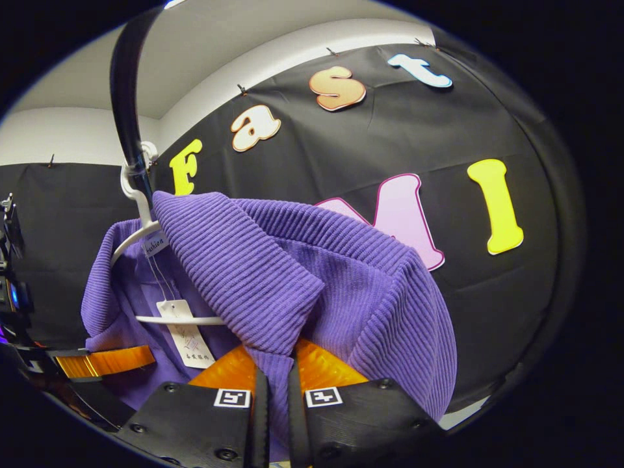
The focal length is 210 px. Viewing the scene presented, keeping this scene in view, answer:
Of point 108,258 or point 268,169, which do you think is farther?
point 268,169

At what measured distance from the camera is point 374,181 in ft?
1.658

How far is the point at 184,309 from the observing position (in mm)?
133

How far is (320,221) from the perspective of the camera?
112 mm

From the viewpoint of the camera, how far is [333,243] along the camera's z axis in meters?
0.110

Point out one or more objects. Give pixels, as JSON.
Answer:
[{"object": "hanger", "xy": [138, 195]}, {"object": "rail", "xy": [124, 91]}]

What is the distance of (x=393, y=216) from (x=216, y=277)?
463 mm

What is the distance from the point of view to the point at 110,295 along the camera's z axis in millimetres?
111

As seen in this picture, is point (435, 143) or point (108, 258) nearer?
point (108, 258)

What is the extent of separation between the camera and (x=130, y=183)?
0.398 ft

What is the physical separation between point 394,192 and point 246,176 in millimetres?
477

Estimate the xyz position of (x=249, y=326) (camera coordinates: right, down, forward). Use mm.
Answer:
(-27, 49, 84)

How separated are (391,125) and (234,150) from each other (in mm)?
562

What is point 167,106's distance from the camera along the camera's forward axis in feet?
4.549

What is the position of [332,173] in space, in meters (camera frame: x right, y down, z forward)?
(0.061, -0.188, 0.551)

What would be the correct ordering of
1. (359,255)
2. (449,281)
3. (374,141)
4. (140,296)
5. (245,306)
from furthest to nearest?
(374,141) > (449,281) > (140,296) > (359,255) > (245,306)

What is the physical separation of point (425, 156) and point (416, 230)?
0.737 ft

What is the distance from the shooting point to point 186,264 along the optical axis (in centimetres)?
8.9
